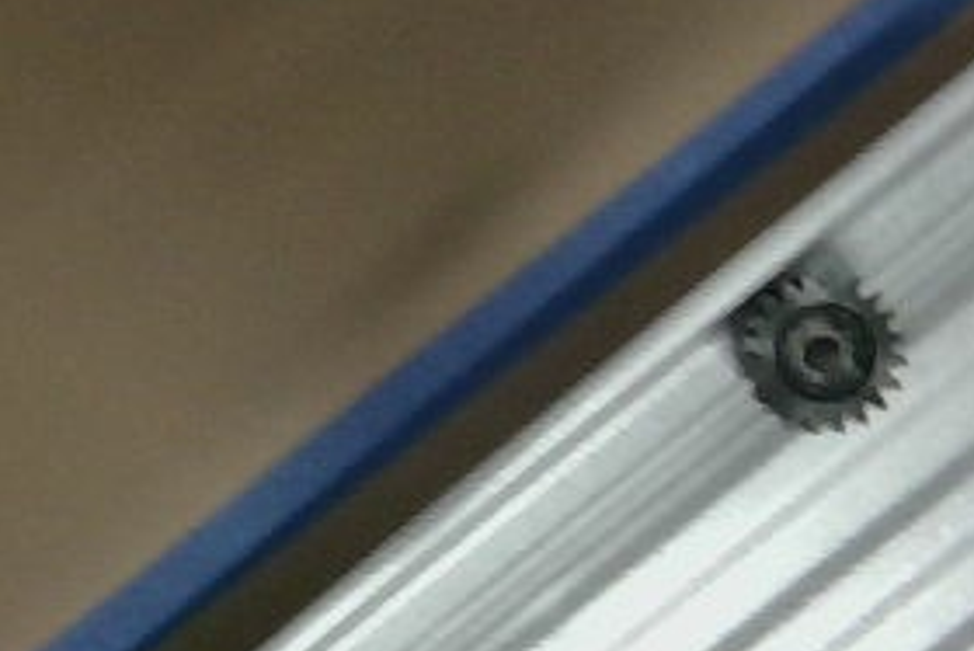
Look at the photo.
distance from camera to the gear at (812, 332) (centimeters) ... 21
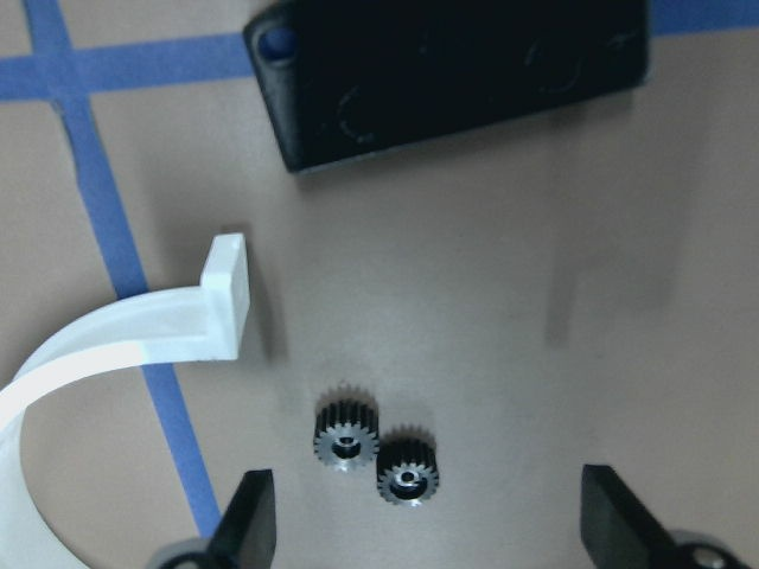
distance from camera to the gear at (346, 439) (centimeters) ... 18
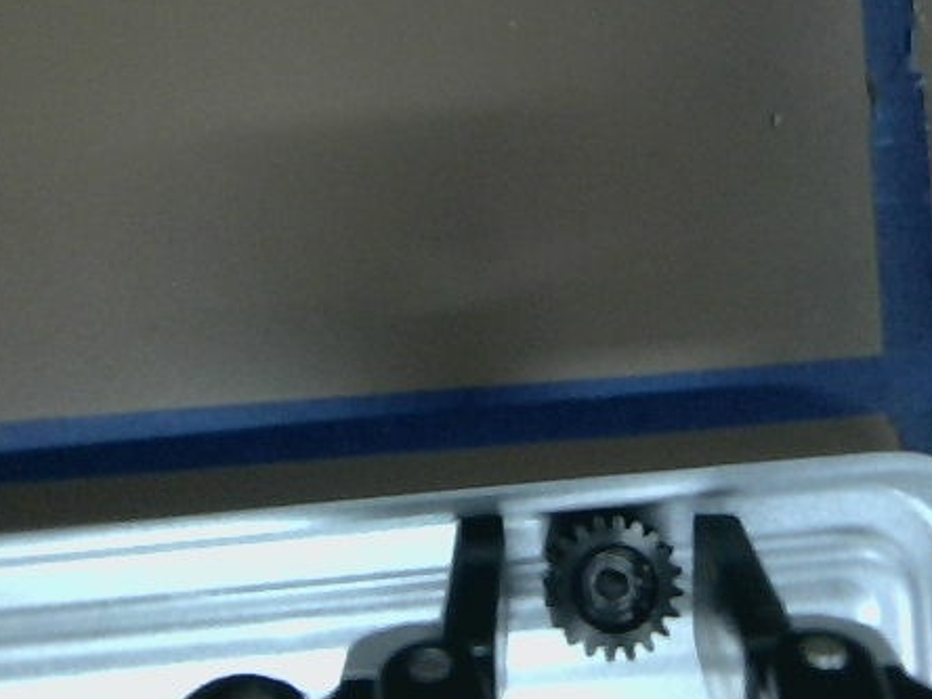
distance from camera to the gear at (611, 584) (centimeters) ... 15
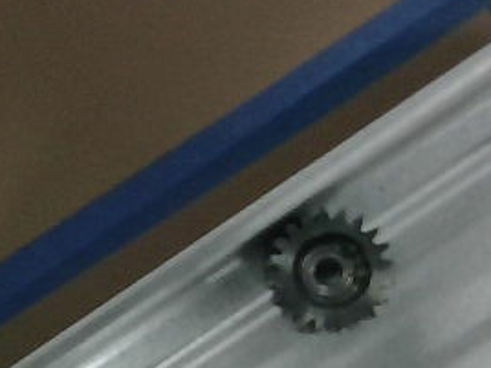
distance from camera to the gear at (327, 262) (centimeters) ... 15
